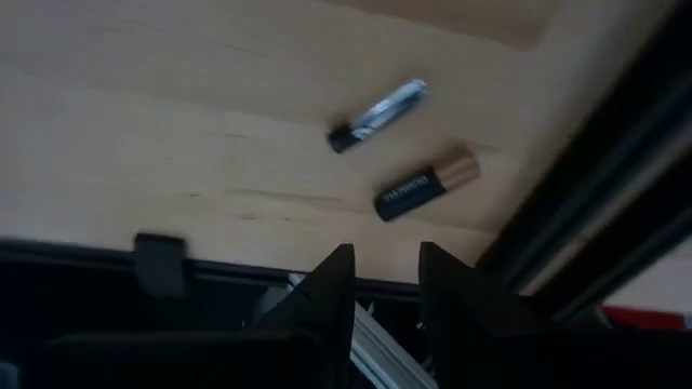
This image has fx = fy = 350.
pixel (591, 305) distance from viewpoint	20.1 cm
pixel (571, 47) distance from viewpoint	12.1 cm
pixel (284, 259) camera range	20.1 cm
pixel (140, 202) to pixel (591, 305) dist	25.0 cm
distance from camera to pixel (543, 83)	13.1 cm
pixel (170, 218) depth	17.5 cm
pixel (140, 202) depth from viewpoint	16.7 cm
straight-line distance pixel (170, 218) to pixel (571, 47)	18.7 cm
